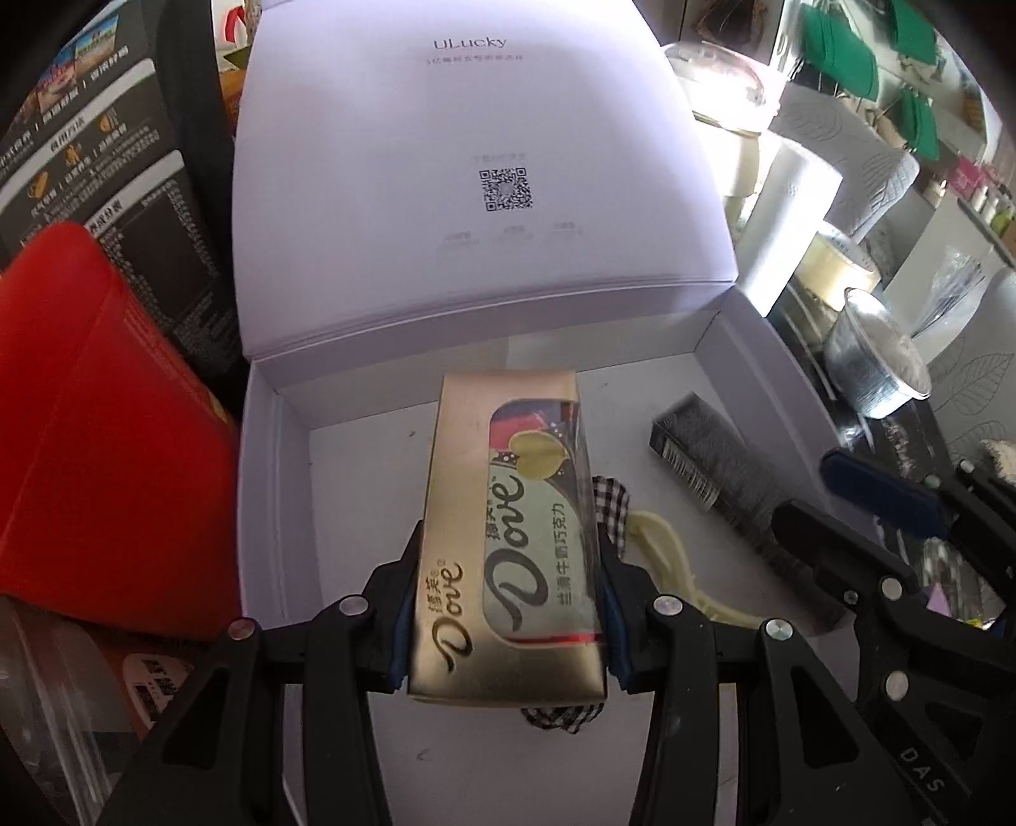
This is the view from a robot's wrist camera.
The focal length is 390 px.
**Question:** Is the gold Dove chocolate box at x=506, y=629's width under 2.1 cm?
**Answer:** no

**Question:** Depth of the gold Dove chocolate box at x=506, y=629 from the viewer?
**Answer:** 8.0 cm

